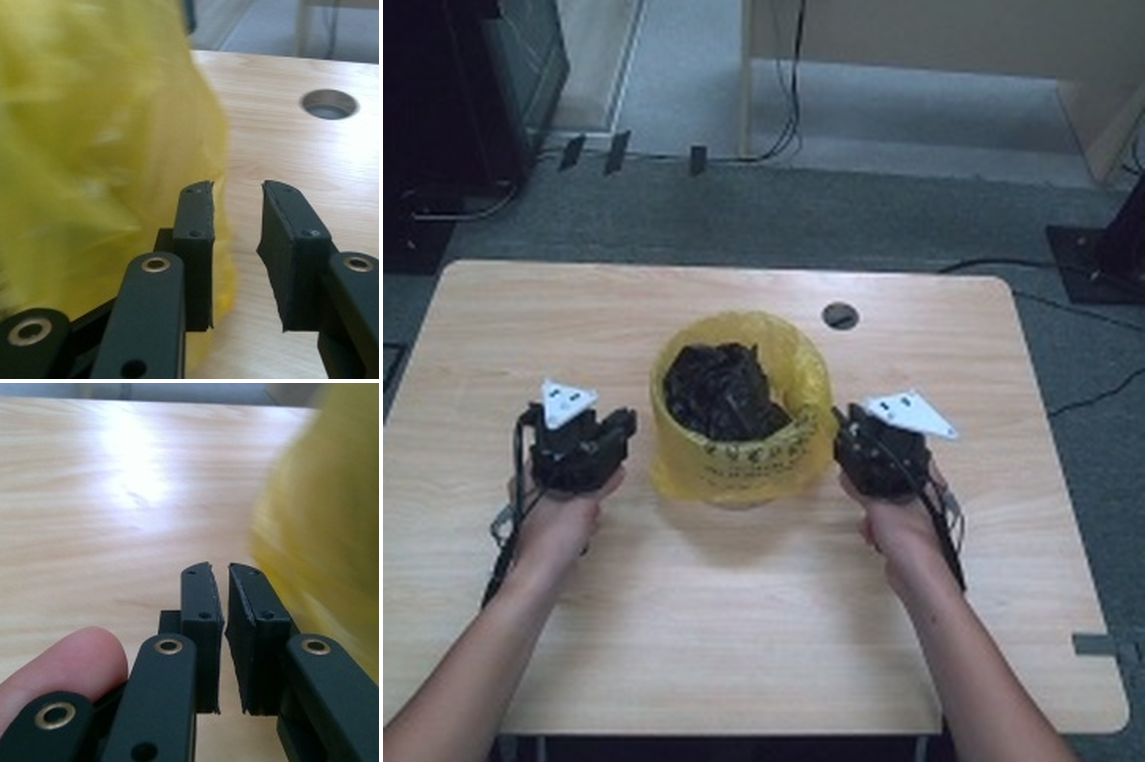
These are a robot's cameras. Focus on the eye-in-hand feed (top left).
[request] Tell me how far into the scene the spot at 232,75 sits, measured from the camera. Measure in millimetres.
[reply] about 357mm
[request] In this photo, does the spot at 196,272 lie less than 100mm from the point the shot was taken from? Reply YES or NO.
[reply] YES
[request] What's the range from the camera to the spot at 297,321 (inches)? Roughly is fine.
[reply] about 3in
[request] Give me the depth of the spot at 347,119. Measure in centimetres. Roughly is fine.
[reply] about 29cm
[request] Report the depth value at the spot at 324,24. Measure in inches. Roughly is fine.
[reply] about 56in
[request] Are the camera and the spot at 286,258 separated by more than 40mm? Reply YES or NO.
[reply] YES
